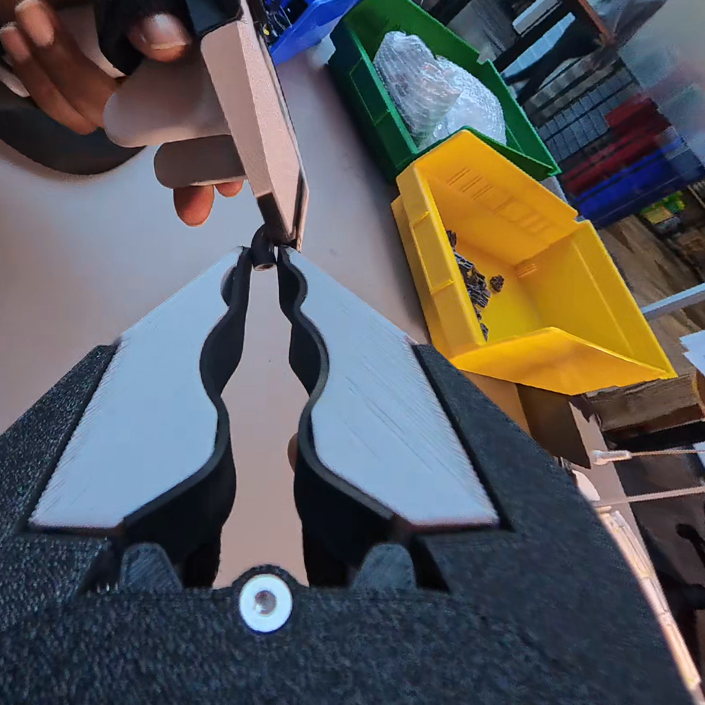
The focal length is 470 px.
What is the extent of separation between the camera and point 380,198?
0.498m

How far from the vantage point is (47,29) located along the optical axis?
0.142 m

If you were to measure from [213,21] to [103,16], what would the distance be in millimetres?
39

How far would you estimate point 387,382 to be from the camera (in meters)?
0.090

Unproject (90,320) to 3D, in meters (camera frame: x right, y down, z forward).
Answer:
(-0.133, -0.017, 0.216)

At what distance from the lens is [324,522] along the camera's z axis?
3.06 inches

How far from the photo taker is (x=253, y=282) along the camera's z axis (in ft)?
1.024

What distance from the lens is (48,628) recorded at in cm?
4.8

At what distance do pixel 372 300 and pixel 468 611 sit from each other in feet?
1.175

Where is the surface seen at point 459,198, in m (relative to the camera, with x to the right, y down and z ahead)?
(0.110, -0.174, 0.527)

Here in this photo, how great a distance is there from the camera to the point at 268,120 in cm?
13.3

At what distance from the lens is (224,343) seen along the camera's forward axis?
97mm

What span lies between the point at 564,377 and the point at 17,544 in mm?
529

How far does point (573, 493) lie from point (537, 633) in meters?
0.022

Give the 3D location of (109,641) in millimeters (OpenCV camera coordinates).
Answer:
(-26, 29, 49)

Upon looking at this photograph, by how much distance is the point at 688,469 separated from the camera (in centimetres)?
338.3
